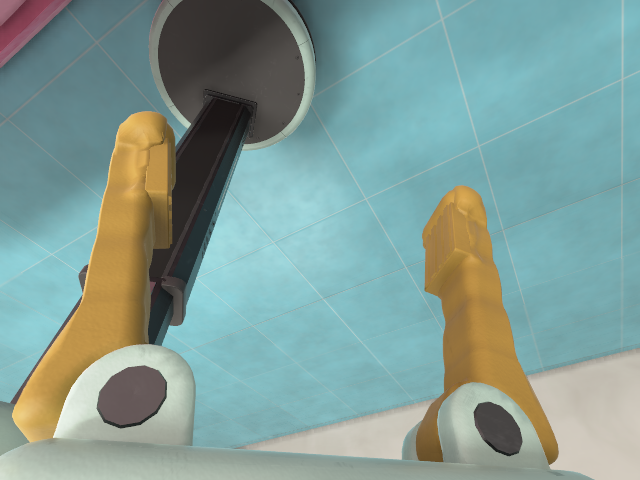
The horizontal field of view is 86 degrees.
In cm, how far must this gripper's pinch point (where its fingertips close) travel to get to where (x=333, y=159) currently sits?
115.7

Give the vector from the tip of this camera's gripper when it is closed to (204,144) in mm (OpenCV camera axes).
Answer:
(-236, -175, 571)

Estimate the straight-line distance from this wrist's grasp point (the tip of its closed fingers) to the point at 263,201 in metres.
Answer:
1.266

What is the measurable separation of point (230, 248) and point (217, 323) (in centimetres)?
57.9

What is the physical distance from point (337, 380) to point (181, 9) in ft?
7.156

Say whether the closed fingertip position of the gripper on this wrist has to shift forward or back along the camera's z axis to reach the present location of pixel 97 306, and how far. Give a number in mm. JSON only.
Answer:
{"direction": "back", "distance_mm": 70}

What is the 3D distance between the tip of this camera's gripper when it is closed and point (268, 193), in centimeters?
124.1

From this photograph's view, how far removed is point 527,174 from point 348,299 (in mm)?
973

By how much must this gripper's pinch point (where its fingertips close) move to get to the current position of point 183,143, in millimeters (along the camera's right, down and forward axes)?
(-272, -172, 553)

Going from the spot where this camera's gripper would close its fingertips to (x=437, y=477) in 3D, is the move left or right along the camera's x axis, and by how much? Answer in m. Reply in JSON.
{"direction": "right", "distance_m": 0.018}

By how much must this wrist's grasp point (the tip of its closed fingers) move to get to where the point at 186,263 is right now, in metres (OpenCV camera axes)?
(-0.181, 0.055, 0.337)

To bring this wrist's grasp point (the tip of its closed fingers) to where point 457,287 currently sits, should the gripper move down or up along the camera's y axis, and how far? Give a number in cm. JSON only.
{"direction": "down", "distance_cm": 3.7}

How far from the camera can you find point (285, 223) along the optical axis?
144.6 cm

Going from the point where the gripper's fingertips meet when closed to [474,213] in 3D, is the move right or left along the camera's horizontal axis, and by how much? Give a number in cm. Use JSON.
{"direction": "right", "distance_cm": 5.9}

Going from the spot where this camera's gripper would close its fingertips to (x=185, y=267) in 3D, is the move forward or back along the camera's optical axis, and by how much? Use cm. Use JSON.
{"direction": "forward", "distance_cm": 33.3}

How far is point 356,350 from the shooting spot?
6.845ft

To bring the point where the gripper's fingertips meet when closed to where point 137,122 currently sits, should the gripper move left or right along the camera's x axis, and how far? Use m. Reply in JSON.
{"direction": "left", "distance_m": 0.053}

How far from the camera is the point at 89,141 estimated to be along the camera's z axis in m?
1.199

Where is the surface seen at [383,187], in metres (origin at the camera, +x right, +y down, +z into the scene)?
(0.248, -0.205, 1.338)

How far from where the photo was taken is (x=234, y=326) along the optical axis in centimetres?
191.1
